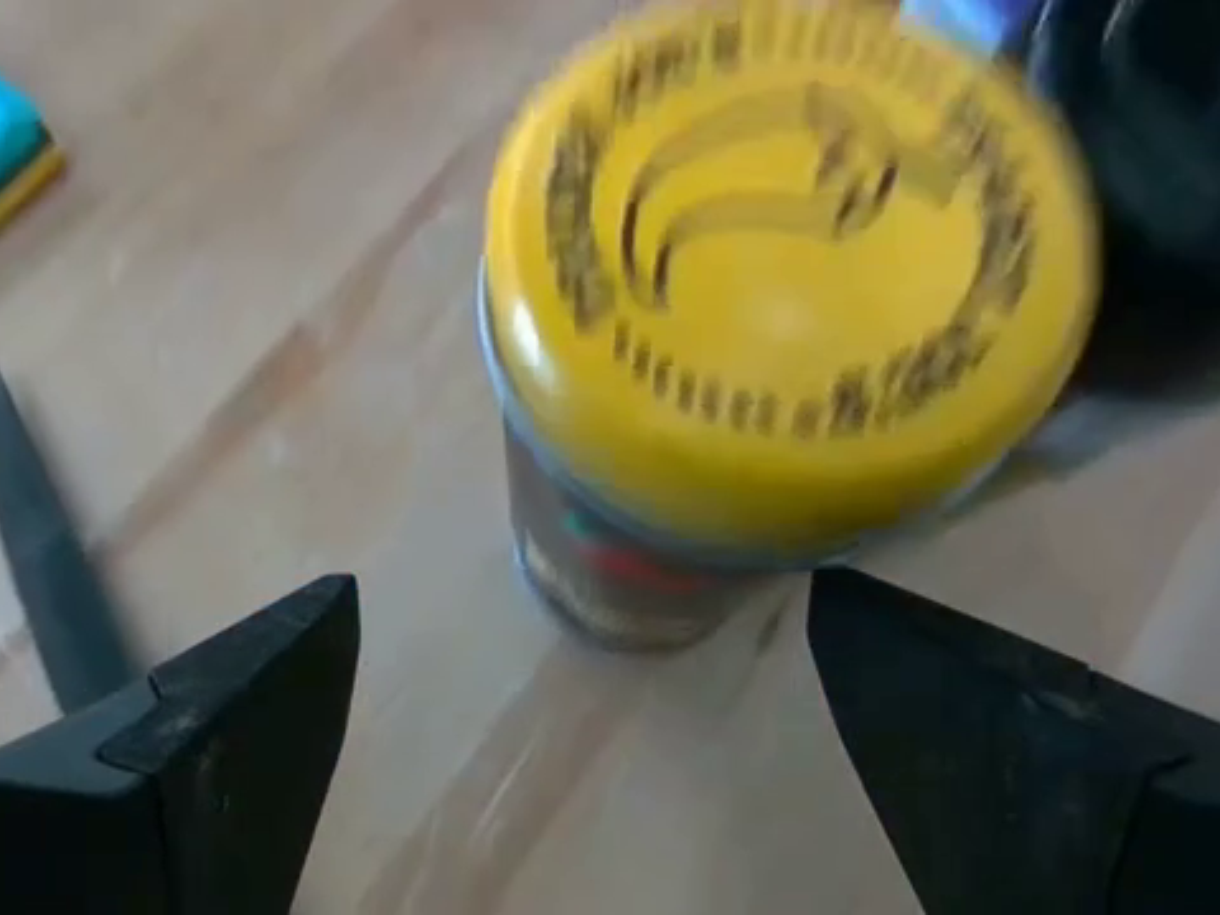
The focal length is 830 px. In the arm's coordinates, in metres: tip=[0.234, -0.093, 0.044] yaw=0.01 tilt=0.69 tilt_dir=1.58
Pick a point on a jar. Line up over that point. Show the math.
Jar: at (786, 283)
Going straight down, the gripper lands at: (574, 609)
Error right in the image ≈ 0.015 m
Error up in the image ≈ 0.020 m
Image right, in the arm's axes = (cos(yaw), sin(yaw)) = (cos(0.01), sin(0.01)) = (1.000, 0.010)
Image up, in the arm's axes = (-sin(yaw), cos(yaw)) = (-0.010, 1.000)
Move = error right × image right + error up × image up = 0.015 × (1.000, 0.010) + 0.020 × (-0.010, 1.000) = (0.015, 0.020) m
Goal = tip + move = (0.234, -0.093) + (0.015, 0.020) = (0.249, -0.073) m
Distance to move = √(0.015² + 0.020²) = 0.025 m
Lined up before moving (within 0.02 m)? 0.025 ≥ 0.02, so no
